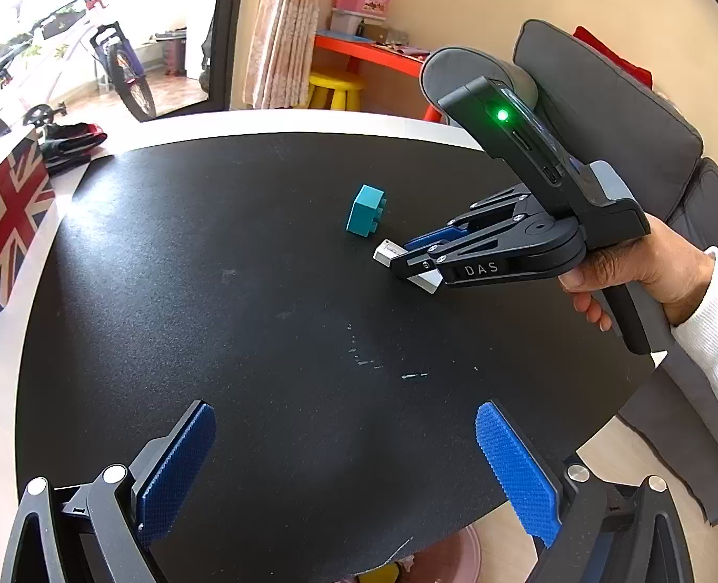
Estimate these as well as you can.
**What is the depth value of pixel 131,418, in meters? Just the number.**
0.139

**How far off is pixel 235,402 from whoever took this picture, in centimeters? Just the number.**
16.4

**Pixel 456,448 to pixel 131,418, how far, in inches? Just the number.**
7.7

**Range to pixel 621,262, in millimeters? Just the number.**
118

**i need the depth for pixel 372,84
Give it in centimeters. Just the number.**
143.3

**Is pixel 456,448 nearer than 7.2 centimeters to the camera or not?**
nope

